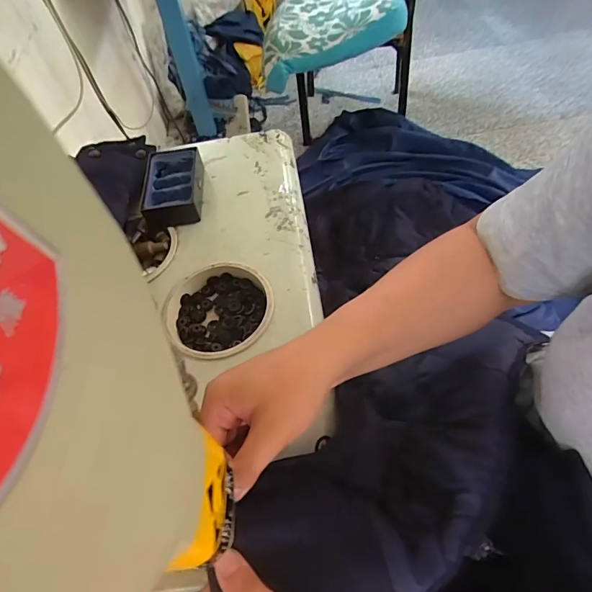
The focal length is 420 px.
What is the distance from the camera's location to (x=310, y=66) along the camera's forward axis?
130.0 centimetres

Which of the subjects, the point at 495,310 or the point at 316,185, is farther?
the point at 316,185

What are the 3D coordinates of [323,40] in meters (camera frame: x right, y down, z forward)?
(0.081, -0.764, 1.267)

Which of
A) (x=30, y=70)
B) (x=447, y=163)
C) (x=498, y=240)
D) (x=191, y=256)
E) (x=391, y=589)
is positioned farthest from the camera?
(x=447, y=163)

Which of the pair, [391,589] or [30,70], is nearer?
[391,589]

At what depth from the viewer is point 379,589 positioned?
234 millimetres

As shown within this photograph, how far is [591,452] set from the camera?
0.254 meters

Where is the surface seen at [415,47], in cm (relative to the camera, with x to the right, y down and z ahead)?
(55.9, -115.9, 197.3)

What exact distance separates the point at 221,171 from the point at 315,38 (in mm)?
988

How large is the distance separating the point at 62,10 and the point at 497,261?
1.364m

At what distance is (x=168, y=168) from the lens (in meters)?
0.505

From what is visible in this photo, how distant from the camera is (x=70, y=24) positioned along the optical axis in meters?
1.209

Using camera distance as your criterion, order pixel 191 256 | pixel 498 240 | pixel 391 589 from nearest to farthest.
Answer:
pixel 391 589
pixel 498 240
pixel 191 256

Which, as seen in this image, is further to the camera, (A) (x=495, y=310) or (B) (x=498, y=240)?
(A) (x=495, y=310)

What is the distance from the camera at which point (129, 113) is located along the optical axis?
4.691ft

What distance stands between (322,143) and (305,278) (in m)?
1.263

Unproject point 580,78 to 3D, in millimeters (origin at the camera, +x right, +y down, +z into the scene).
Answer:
(1222, -937, 1822)

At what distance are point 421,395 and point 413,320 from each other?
9.8 cm

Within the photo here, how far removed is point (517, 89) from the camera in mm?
1810

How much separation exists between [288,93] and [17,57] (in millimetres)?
1135

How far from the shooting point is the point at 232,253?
17.40 inches

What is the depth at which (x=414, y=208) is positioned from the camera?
1.281m

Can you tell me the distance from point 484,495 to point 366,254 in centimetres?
102.1
